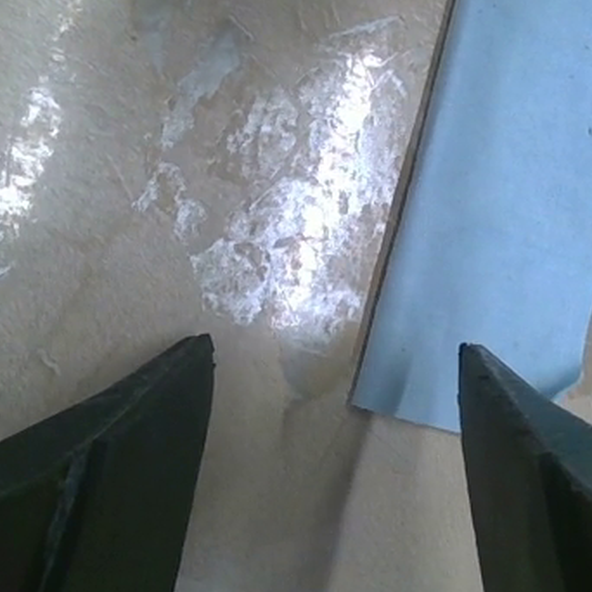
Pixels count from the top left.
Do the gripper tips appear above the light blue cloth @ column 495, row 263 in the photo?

nope

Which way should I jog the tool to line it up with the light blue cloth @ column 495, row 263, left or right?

right

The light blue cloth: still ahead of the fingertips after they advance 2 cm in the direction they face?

yep

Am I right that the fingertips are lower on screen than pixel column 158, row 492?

nope

